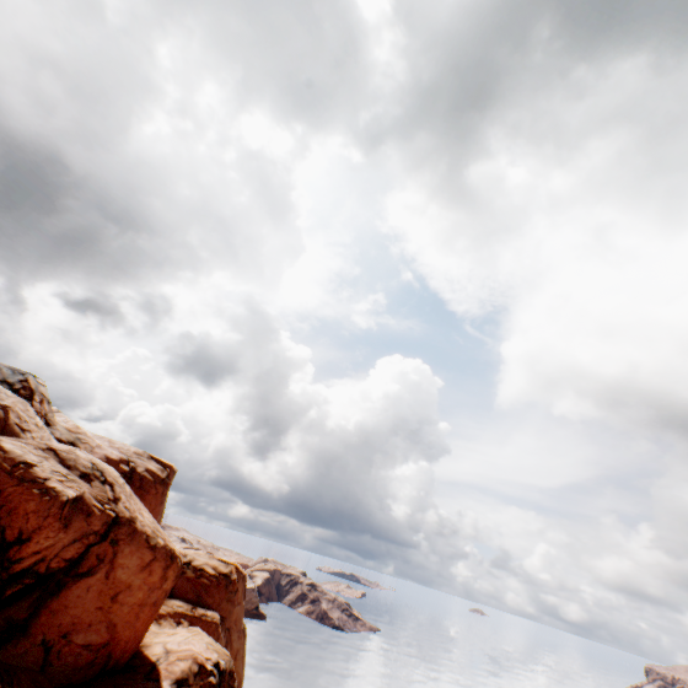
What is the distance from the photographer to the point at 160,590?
30.4 meters

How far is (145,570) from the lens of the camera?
2952cm

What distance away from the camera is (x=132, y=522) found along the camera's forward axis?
1154 inches

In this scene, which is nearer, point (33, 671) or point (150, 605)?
point (33, 671)

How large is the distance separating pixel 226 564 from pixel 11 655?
30.6m

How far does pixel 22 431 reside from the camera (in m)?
27.0

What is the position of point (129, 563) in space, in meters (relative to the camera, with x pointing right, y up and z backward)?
(-15.08, -15.61, -28.54)

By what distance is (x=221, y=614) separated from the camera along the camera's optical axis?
46.4 m

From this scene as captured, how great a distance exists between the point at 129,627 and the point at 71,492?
10944 millimetres

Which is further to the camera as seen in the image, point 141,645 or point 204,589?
point 204,589

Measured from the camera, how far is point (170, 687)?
26.6 meters

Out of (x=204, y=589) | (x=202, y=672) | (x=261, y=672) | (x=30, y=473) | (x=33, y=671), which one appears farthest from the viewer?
(x=261, y=672)

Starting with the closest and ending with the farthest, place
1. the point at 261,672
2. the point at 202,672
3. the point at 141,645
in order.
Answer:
the point at 202,672
the point at 141,645
the point at 261,672

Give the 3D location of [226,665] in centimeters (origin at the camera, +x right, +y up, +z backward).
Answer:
(-907, -2522, -3111)

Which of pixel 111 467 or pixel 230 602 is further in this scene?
pixel 230 602

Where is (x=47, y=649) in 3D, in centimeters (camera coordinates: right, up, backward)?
(-1768, -1835, -2436)

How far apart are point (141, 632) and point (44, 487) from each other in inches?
544

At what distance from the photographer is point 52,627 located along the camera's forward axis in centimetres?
2467

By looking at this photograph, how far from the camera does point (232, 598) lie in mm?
49153

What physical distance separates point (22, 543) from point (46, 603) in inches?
198

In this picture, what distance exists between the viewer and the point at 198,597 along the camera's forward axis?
45.4 m

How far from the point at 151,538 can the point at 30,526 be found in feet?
30.5

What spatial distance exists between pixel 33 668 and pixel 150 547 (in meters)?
8.99
